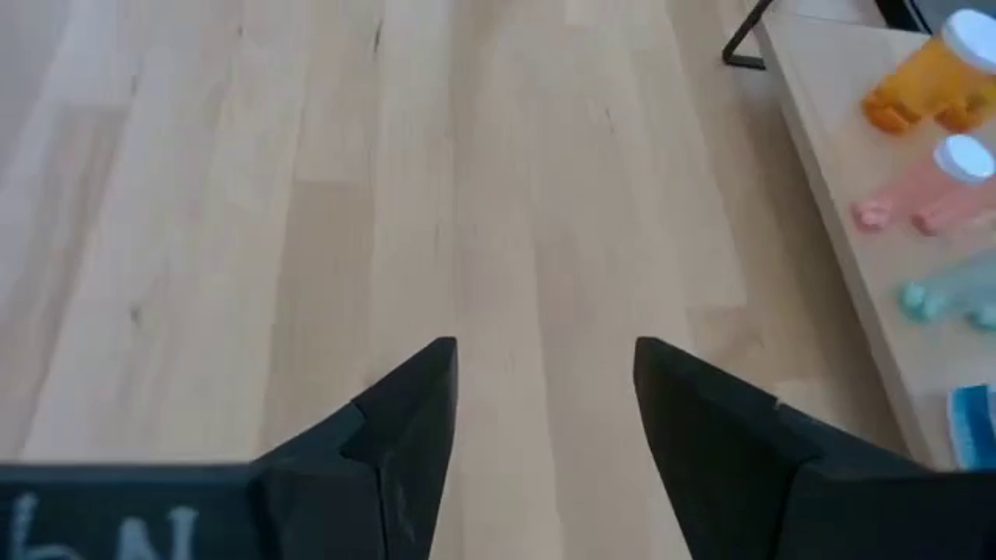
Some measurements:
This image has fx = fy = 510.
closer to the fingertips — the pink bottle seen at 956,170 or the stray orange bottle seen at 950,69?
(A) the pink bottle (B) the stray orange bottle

(A)

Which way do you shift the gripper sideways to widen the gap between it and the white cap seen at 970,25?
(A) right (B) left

(B)

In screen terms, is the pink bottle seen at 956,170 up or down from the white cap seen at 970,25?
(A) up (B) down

(B)

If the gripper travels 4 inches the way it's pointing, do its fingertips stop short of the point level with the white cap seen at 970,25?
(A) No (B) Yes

(B)

